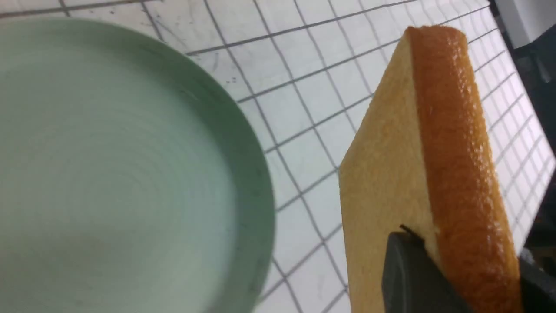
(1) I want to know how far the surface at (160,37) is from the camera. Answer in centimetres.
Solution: 25.4
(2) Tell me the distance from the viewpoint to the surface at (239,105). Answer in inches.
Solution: 11.2
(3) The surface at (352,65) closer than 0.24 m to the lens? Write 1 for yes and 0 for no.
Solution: 0
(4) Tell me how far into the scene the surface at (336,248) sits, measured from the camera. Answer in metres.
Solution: 0.311
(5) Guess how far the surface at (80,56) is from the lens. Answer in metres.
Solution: 0.216
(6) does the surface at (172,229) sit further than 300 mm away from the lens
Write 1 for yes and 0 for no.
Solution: 0
